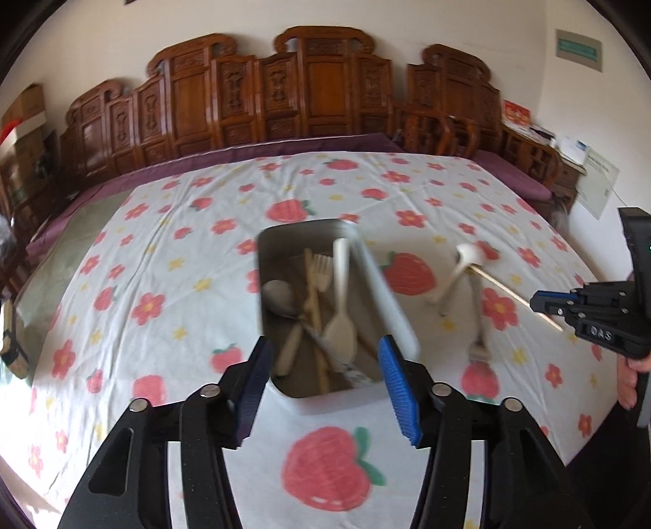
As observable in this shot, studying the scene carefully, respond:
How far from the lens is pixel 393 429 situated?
0.601ft

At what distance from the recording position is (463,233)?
0.398m

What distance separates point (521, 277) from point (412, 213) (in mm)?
225

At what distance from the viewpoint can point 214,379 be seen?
21.5cm

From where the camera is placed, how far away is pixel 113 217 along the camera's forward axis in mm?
465

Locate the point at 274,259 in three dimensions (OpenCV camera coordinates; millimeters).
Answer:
(-66, -7, 324)

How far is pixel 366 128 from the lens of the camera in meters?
1.201

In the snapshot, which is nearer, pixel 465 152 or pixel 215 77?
pixel 465 152

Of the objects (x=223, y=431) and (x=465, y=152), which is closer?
(x=223, y=431)

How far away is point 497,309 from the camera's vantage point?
277mm

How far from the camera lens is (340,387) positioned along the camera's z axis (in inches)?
8.42

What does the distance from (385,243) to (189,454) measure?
357 mm

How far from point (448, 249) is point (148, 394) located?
44.4 centimetres

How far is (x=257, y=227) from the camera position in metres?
0.399

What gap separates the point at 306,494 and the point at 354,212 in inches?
15.84

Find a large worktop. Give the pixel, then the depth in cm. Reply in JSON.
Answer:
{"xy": [182, 228], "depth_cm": 40.6}

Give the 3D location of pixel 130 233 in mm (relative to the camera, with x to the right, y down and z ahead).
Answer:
(-395, -68, 405)

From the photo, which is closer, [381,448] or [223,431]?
[223,431]
